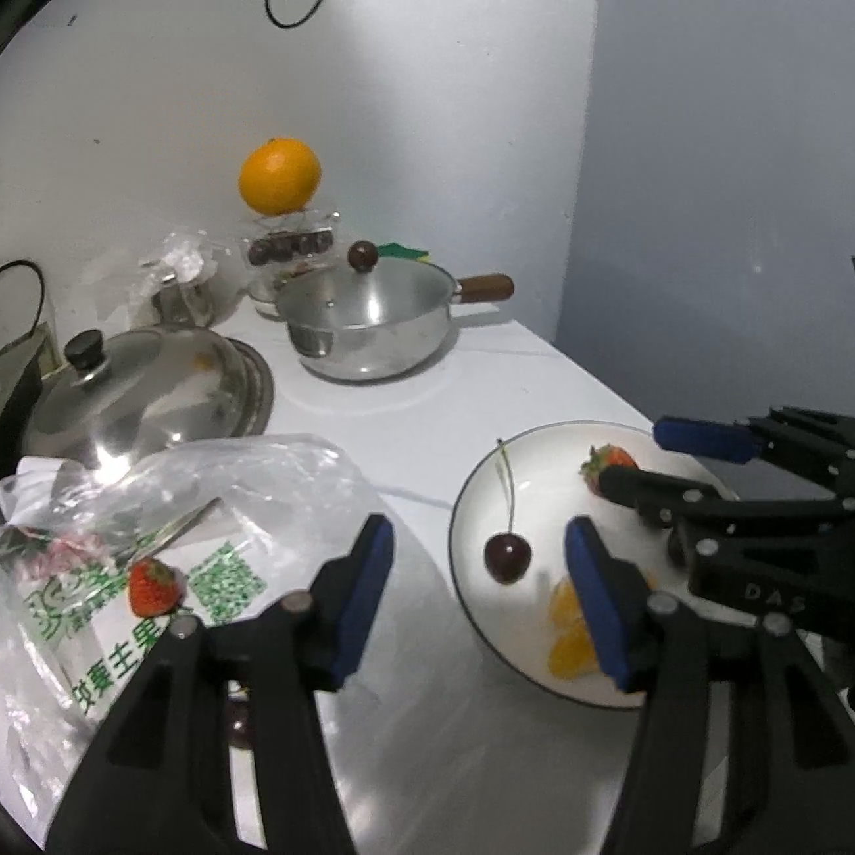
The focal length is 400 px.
1. From the camera's view, to reach the dark round cherry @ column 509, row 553, which way must the strawberry @ column 154, row 592 travel horizontally?
Right
2. Moving the white plate @ column 509, row 615 toward the strawberry @ column 154, row 592: is that a move to the left or to the right in this view?
Left
3. width of the dark round cherry less than 5.6 cm?
Yes
